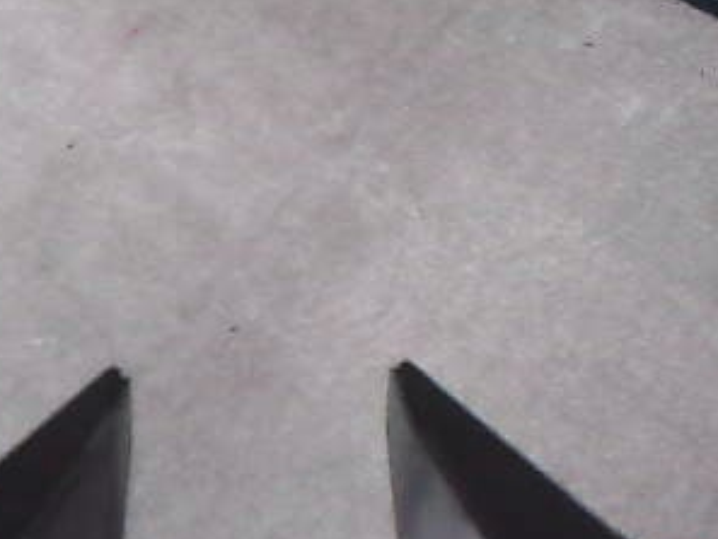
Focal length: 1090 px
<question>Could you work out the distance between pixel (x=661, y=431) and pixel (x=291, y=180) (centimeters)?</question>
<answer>They're about 13.3 centimeters apart.</answer>
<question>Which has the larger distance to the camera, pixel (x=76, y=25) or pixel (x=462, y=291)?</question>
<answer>Pixel (x=76, y=25) sits farther back.</answer>
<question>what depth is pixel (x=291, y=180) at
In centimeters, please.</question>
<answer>It's roughly 35.6 centimeters from the lens.</answer>
